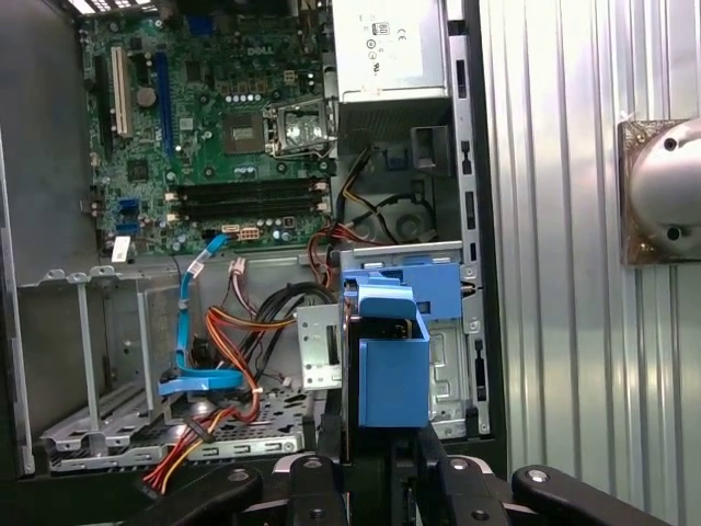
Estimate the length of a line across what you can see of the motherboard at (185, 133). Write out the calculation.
Actual size ~ 23.5 cm
Opposite edges: (90, 137), (320, 129)
Apparent size = sqrt((320 - 90)**2 + (137 - 129)**2) = 230 px
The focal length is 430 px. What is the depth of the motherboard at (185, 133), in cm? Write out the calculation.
Distance from the camera = focal length * actual size / apparent size = 430 * 23.5 / 230 = 43.9 cm
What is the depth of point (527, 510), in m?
0.100
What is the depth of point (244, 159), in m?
0.444
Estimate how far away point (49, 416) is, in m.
0.333
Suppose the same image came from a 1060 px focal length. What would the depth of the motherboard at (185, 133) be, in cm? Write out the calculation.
Distance from the camera = focal length * actual size / apparent size = 1060 * 23.5 / 230 = 108.3 cm
